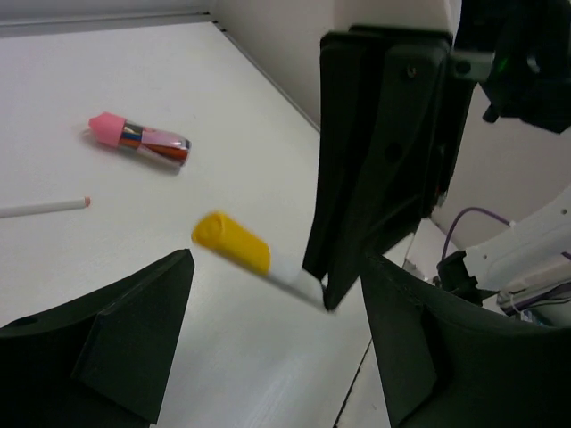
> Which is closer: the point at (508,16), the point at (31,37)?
The point at (508,16) is closer.
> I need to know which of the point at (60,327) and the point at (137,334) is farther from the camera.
That's the point at (137,334).
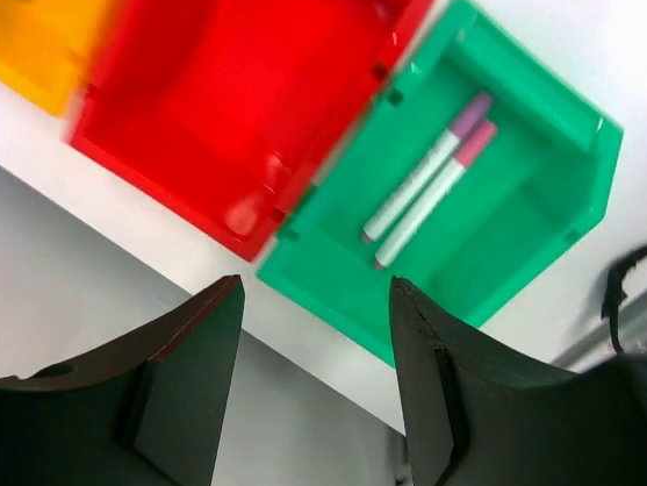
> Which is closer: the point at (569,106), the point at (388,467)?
The point at (569,106) is closer.
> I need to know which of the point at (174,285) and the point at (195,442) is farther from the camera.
That's the point at (174,285).
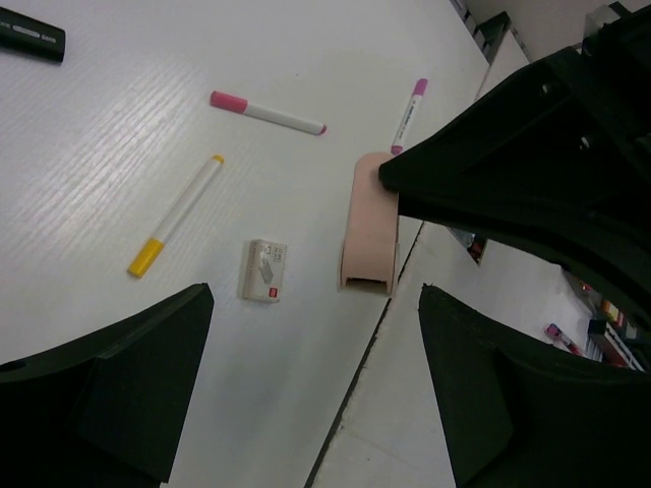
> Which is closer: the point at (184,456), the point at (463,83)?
The point at (184,456) is closer.
